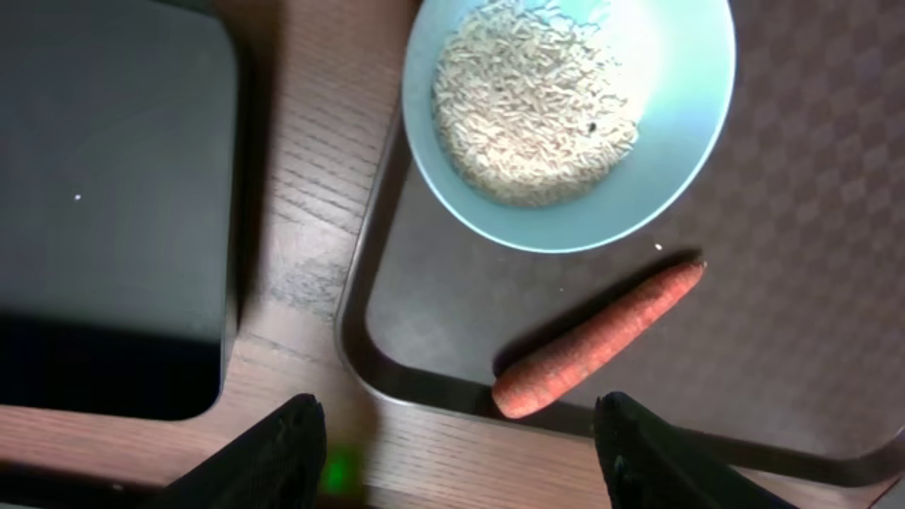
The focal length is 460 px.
Operator: how long is the thing, the carrot
Roughly is fine.
Robot: 126 mm
Operator: Ignore everything else; how wide is the carrot? Roughly is fine.
Robot: 22 mm
